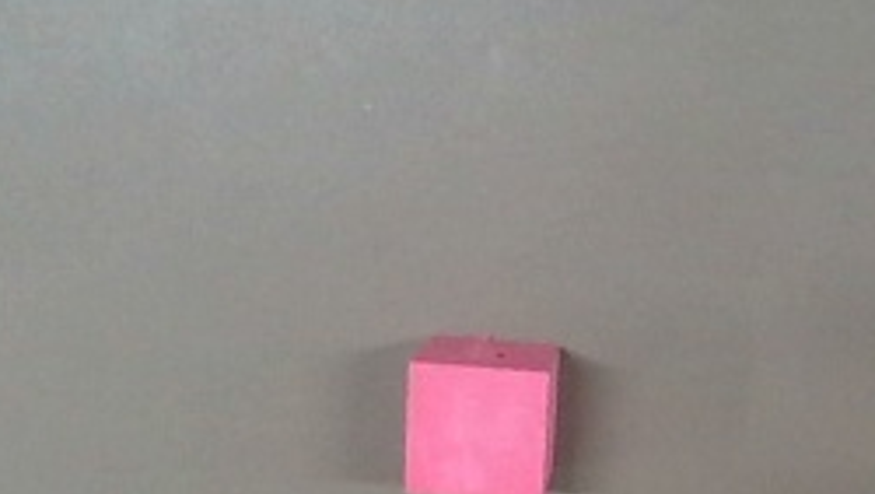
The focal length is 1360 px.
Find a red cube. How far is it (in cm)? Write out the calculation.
Pixel: (481, 418)
Edges: (403, 414), (557, 427)
Span in the image = √((557 - 403)² + (427 - 414)²) = 155 px
Real span ≈ 6.5 cm
Depth = focal length · real span / span in the image = 1360 · 6.5 / 155 = 57.0 cm
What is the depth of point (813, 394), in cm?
62.5
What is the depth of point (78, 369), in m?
0.638
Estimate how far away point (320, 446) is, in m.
0.641
